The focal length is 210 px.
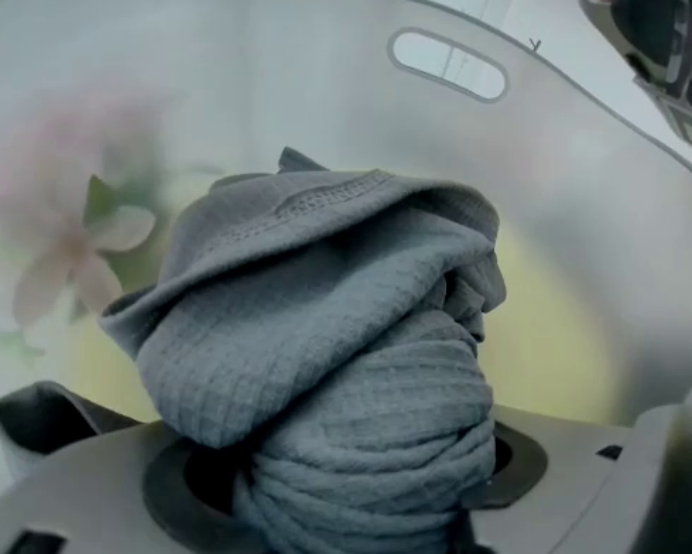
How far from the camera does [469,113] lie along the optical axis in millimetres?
482

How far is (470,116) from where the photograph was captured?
0.480 metres

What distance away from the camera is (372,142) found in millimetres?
552

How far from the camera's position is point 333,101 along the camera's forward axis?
1.605 feet

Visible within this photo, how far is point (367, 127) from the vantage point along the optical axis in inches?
21.20

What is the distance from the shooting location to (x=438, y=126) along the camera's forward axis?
1.641 feet

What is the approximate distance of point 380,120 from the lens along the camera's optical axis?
52.9 cm

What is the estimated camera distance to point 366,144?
55.8 cm

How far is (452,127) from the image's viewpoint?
48.8cm

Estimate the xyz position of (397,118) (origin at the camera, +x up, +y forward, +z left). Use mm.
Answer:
(451, 521, -142)
